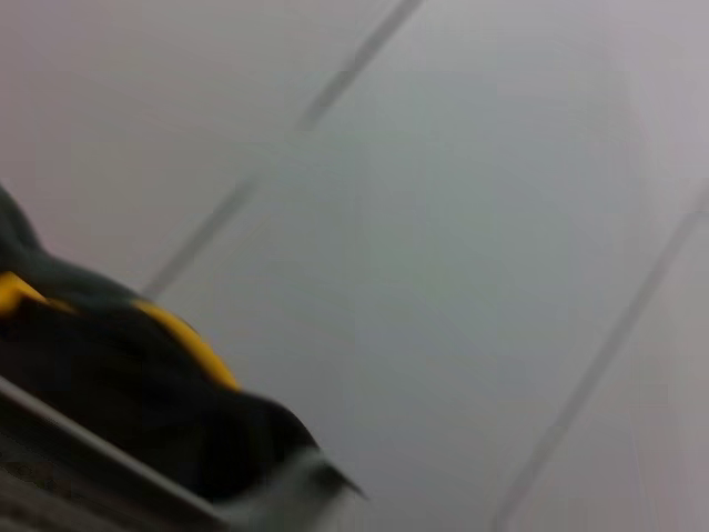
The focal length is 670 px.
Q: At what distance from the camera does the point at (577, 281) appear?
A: About 61.4 cm.
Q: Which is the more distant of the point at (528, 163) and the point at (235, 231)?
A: The point at (528, 163), it's more distant.
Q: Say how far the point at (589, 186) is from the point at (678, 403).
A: Roughly 25.2 cm.
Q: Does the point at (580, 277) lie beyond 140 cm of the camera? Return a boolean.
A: False
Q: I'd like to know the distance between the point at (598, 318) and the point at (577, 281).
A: Roughly 4.4 cm in a straight line.
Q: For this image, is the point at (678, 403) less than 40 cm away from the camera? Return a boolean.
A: False
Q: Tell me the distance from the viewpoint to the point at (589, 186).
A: Roughly 62.0 cm.
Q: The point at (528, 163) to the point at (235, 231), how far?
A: About 26.1 cm apart.
